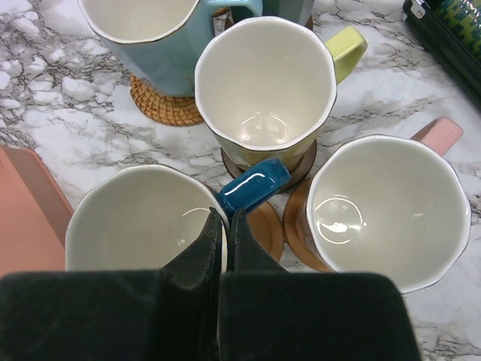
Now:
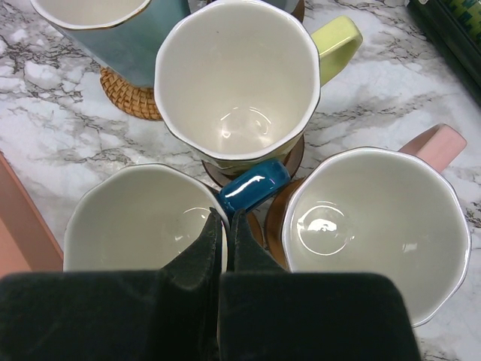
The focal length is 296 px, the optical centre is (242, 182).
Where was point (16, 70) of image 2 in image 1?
[54, 85]
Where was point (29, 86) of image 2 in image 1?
[66, 99]
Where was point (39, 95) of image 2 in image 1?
[74, 106]
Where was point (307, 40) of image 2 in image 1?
[322, 47]
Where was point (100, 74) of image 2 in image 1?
[130, 87]
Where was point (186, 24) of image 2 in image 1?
[221, 38]
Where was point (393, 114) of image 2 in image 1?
[397, 116]
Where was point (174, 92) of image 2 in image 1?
[209, 93]
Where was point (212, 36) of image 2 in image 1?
[240, 47]
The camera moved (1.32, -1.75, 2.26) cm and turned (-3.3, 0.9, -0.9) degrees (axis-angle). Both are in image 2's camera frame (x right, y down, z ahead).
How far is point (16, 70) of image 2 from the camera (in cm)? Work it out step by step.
In image 1: (54, 85)
Lens distortion: small
Corrected for the turn = (54, 85) rotated by (3.3, -0.9, 0.9) degrees = (45, 62)
Parallax in x = 45 - 16 = 29 px
Pixels from centre = 45 - 242 = -197 px
Depth = (focal length * move right - pixels from centre * move ahead) / parallax = (296 * 1.32 - (-197) * 2.26) / 29 = (390.72 - (-445.22)) / 29 = 835.94 / 29 = 28.8 cm
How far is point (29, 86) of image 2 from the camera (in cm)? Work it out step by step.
In image 1: (66, 99)
Lens distortion: small
Corrected for the turn = (66, 99) rotated by (3.3, -0.9, 0.9) degrees = (58, 76)
Parallax in x = 58 - 29 = 29 px
Pixels from centre = 58 - 242 = -184 px
Depth = (focal length * move right - pixels from centre * move ahead) / parallax = (296 * 1.32 - (-184) * 2.26) / 29 = (390.72 - (-415.84)) / 29 = 806.56 / 29 = 27.8 cm
